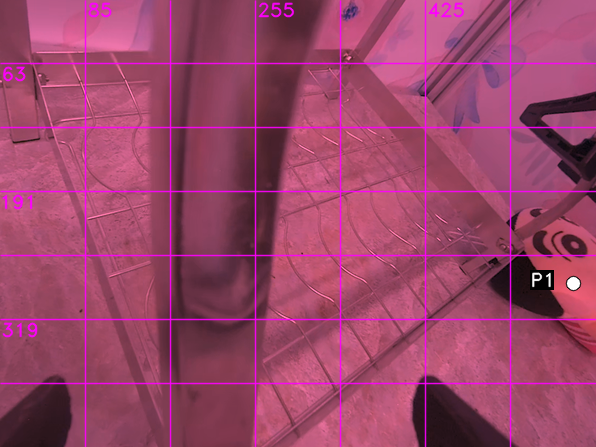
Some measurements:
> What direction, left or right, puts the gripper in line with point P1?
Right.
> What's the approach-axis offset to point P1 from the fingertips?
Approx. 19.4 cm.
